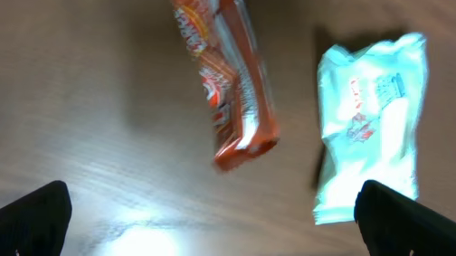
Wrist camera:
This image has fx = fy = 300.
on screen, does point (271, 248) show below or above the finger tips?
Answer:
below
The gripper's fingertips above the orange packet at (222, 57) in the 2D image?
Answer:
no
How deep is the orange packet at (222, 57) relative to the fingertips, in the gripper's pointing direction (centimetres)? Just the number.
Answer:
10.0
